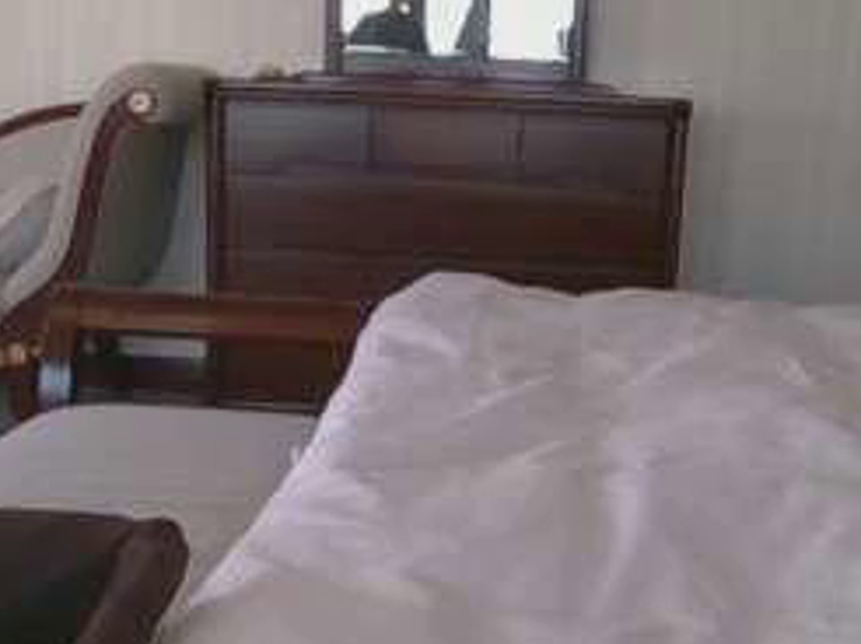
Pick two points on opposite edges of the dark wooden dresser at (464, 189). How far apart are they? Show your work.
Physical size ≈ 109.9 cm
Opposite edges: (208, 189), (680, 189)
Size in the image = 680 − 208 = 472 px
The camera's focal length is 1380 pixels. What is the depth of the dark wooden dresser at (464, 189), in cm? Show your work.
Depth = focal length × physical size / size in the image = 1380 × 109.9 / 472 = 321.3 cm
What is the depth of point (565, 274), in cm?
325.3
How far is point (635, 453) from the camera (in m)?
1.042
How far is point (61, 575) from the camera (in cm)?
70.6
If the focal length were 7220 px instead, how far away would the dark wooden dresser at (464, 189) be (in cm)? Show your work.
Depth = focal length × physical size / size in the image = 7220 × 109.9 / 472 = 1681.1 cm
